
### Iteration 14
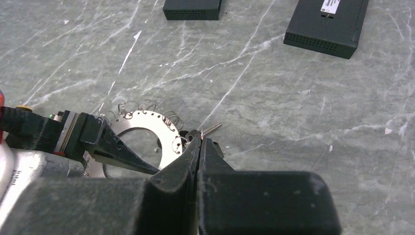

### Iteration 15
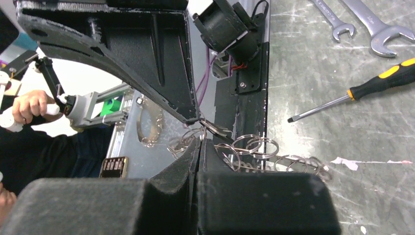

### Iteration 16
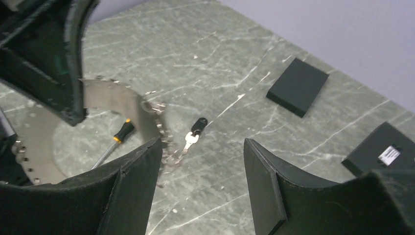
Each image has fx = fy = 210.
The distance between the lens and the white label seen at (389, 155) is 0.431 m.
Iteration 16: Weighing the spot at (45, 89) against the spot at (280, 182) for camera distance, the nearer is the spot at (280, 182).
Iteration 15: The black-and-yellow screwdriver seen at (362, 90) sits 0.298 m from the camera.
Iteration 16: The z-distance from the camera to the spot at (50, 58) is 0.175 m.
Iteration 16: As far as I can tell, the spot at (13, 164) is 0.386 m from the camera.
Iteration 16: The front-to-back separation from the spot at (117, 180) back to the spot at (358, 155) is 0.349 m.
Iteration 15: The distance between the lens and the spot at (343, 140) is 0.308 m.
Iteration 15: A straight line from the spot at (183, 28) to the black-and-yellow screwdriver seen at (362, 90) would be 0.276 m long.
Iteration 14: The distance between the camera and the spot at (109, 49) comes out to 0.387 m.
